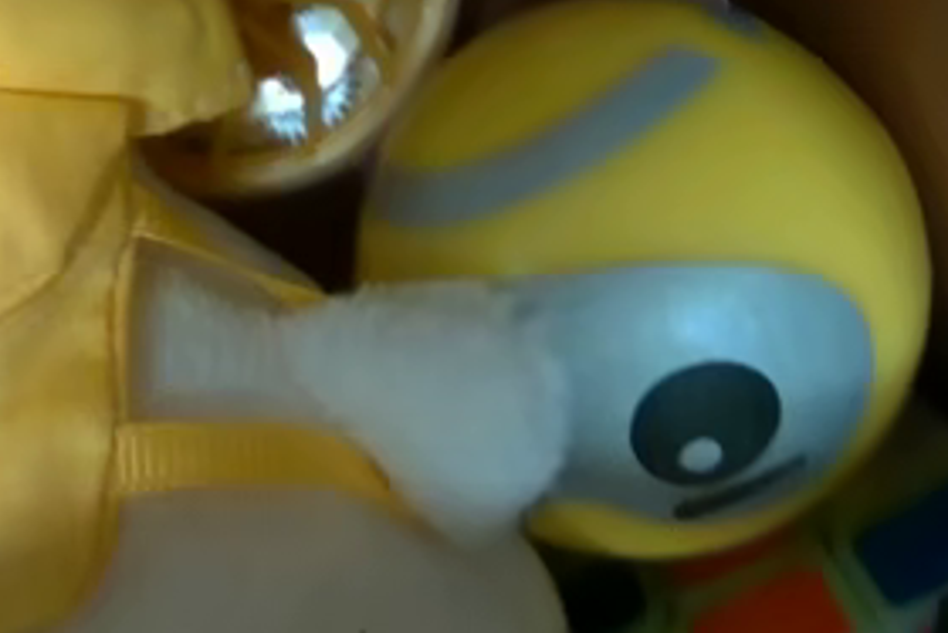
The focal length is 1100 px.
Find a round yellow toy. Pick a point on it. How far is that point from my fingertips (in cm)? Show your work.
Where the fingertips would meet: pixel (383, 626), depth ≈ 9.5 cm
Round yellow toy: pixel (641, 164), depth ≈ 10.2 cm
Ahead = object depth − fingertip depth = 10.2 − 9.5 = 0.7 cm
Right of the fingertips ≈ 2.4 cm
Down from the fingertips ≈ -4.0 cm
Straight-line distance = √(ahead² + right² + down²) = √(0.7² + 2.4² + (-4.0)²) = 4.7 cm
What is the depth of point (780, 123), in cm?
10.3
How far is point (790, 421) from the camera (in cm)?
10.1
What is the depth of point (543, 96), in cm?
10.7
